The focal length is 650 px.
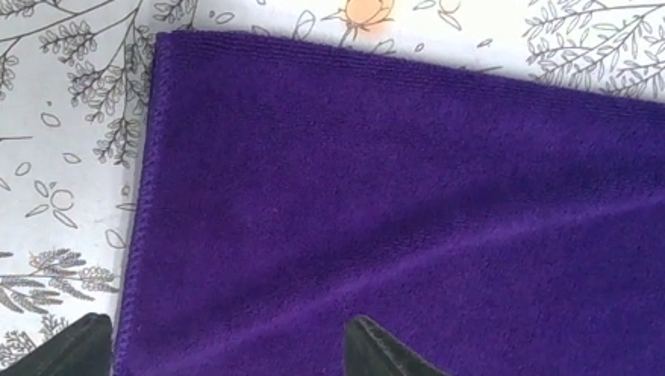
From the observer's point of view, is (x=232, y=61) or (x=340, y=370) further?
(x=340, y=370)

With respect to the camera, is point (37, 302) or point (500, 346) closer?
point (37, 302)

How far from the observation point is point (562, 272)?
0.28 m

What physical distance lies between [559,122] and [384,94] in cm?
7.1

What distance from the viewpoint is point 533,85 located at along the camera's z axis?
0.26 metres

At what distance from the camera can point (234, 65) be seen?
0.765 ft

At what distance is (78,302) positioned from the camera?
9.39 inches

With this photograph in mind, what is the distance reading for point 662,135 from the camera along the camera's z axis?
275mm

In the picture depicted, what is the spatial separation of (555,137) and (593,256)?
53mm

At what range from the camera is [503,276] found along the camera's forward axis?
0.894ft

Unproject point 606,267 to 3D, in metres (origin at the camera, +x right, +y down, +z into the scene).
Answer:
(0.110, 0.033, 0.281)

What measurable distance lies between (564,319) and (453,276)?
0.05 meters

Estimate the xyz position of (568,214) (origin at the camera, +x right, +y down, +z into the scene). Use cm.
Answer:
(9.2, 1.1, 27.3)

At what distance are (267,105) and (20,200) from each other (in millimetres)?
97

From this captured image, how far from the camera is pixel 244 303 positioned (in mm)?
252

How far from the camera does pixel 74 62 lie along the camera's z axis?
222 millimetres

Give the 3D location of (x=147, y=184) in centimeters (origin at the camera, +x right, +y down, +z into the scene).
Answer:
(-6.8, -0.1, 23.5)

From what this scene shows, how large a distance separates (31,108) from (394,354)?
16.9cm

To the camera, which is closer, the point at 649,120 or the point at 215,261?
the point at 215,261

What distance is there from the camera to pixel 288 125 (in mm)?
242

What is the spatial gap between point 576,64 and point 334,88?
9.5 cm
